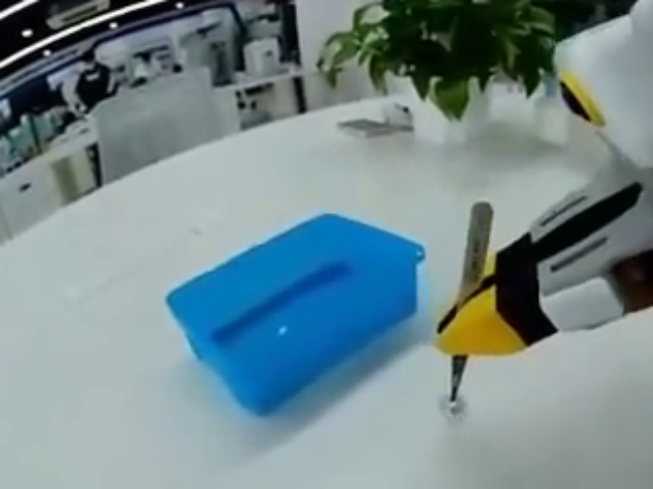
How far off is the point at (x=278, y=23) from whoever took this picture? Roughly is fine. around 205 in
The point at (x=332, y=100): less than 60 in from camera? no
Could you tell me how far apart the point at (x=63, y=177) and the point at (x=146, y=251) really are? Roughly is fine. around 94 in
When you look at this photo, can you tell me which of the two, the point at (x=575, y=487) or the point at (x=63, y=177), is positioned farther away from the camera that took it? the point at (x=63, y=177)
